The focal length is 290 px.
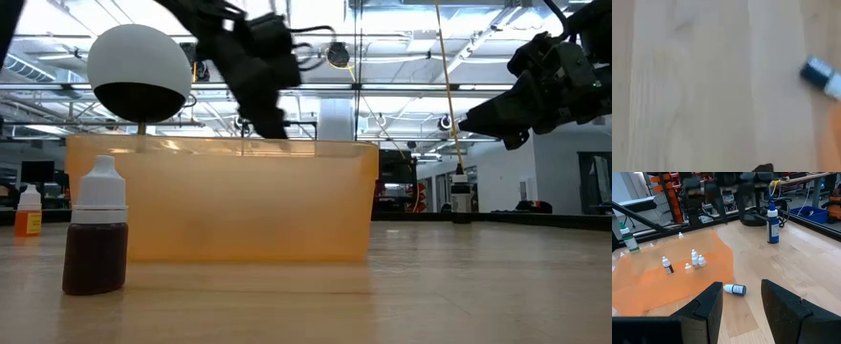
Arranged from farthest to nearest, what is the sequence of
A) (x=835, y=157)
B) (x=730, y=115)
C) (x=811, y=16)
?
(x=811, y=16) → (x=730, y=115) → (x=835, y=157)

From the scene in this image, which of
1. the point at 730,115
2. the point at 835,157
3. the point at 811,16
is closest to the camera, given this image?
the point at 835,157

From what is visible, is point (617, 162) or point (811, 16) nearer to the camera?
point (617, 162)

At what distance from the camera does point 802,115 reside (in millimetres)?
217

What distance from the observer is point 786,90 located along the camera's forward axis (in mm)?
226

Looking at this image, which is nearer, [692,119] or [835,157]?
[835,157]

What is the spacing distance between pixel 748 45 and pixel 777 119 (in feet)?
0.214

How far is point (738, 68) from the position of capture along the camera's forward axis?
0.236m

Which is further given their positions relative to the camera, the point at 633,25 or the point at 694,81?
the point at 633,25

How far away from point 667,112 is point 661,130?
0.047 ft

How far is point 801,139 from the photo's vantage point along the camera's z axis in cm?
21.1

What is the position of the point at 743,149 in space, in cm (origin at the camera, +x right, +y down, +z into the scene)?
(1.3, 4.6, 21.4)

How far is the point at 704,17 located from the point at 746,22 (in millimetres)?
34

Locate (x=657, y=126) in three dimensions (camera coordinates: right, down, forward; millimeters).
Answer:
(-49, 30, 228)

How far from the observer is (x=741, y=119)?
0.222 m

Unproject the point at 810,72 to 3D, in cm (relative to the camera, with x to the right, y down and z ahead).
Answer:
(6.4, -1.0, 21.8)

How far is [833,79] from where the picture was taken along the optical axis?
211mm

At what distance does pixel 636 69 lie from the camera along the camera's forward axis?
9.66 inches

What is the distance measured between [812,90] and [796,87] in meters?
0.013

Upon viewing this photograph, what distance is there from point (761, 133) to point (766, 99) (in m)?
0.027

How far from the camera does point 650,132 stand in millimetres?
227

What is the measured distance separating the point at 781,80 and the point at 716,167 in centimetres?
8.2

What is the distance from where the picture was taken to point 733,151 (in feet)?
0.704
